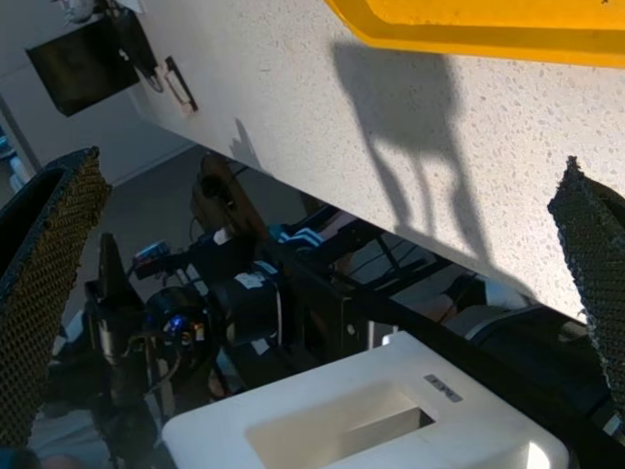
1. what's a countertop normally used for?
It gives you a flat surface to put things on and work at.
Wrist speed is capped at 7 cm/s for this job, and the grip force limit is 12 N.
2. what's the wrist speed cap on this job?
The wrist speed is capped at 7 cm/s.
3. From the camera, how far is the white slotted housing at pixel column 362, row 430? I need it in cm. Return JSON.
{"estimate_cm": 49.3}
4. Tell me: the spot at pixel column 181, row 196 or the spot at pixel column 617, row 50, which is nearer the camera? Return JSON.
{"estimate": "spot at pixel column 617, row 50"}
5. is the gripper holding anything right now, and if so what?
nothing, the jaws are open
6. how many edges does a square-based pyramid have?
eight
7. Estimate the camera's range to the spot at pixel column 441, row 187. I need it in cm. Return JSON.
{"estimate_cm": 43.0}
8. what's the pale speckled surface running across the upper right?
a countertop or tabletop
